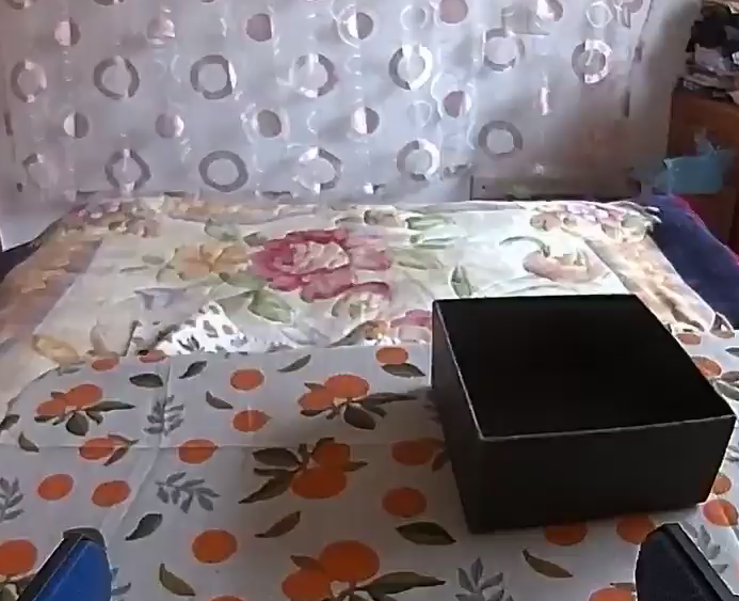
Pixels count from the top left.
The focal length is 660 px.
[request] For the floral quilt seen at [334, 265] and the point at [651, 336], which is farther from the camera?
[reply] floral quilt seen at [334, 265]
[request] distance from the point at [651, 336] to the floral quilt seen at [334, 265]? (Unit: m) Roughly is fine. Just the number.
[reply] 0.90
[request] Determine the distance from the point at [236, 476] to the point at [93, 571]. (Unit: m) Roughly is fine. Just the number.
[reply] 0.24
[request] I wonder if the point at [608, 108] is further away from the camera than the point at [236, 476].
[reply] Yes
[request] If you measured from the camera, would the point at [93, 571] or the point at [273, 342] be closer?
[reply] point at [93, 571]
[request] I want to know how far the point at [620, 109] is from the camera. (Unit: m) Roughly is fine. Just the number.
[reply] 2.14
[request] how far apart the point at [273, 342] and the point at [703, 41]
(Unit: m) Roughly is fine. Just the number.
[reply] 1.94
